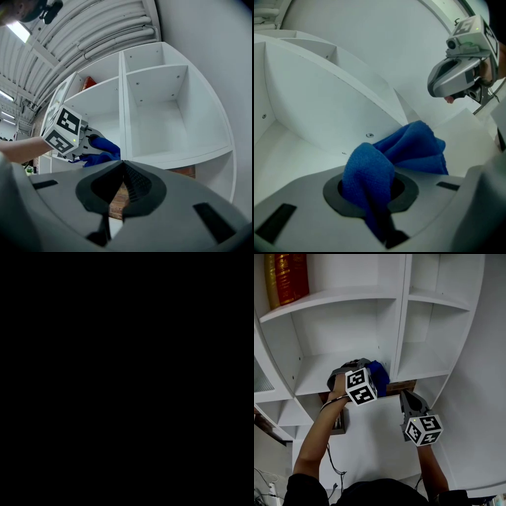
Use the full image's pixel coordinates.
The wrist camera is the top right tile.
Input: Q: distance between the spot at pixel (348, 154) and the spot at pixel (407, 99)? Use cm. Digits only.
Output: 39.7
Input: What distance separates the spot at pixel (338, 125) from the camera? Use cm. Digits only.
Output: 11.8
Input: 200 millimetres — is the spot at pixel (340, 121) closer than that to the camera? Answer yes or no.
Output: yes
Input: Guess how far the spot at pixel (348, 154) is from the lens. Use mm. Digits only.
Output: 206
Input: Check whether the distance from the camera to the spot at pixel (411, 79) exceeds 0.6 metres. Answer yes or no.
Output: no
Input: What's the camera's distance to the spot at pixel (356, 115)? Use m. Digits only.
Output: 0.104
